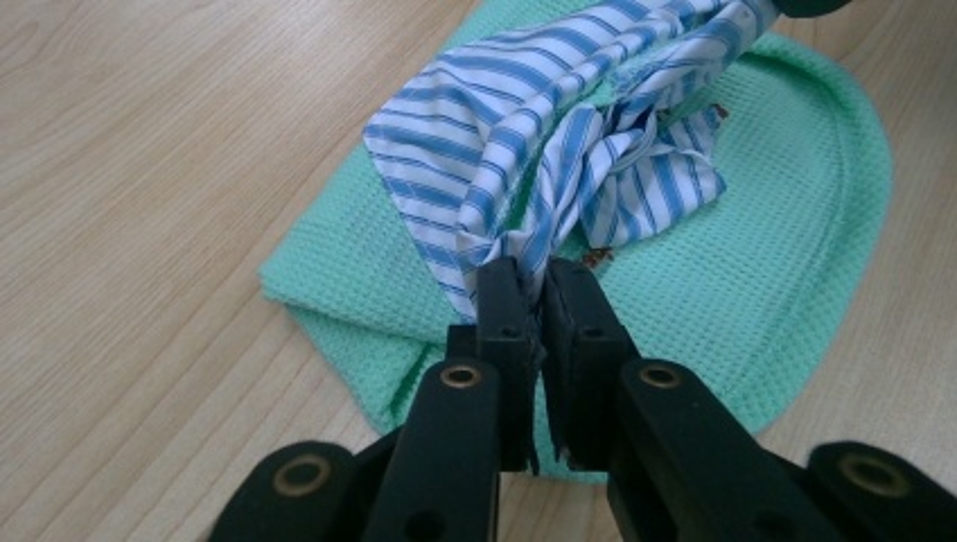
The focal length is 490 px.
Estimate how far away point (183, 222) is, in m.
0.162
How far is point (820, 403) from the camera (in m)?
0.132
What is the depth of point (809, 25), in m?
0.184
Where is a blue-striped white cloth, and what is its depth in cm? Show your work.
Position in the image: (527, 145)
Edge pixels: (402, 218), (754, 39)
Apparent size = √((754 − 402)² + (218 − 39)²) = 395 px
Real size ≈ 9.8 cm
Distance = focal length × real size / apparent size = 490 × 9.8 / 395 = 12.2 cm
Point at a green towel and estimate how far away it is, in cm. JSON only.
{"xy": [730, 292], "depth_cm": 14.3}
